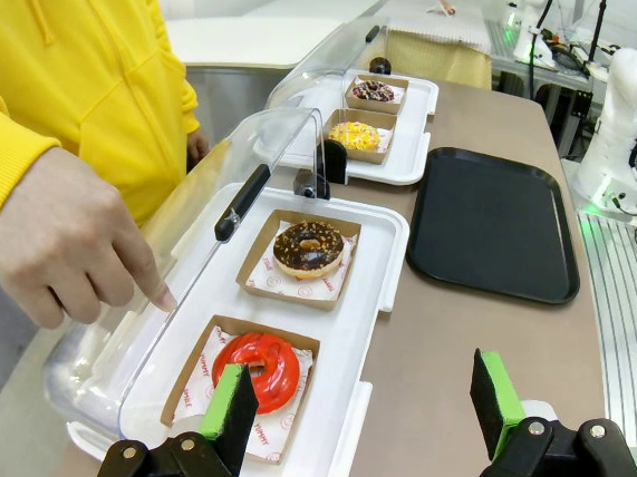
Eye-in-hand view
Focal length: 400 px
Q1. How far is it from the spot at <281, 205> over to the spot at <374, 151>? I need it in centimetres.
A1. 21.1

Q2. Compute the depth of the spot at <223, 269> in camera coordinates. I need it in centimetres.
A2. 54.1

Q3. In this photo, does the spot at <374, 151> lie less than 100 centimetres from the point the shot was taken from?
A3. Yes.

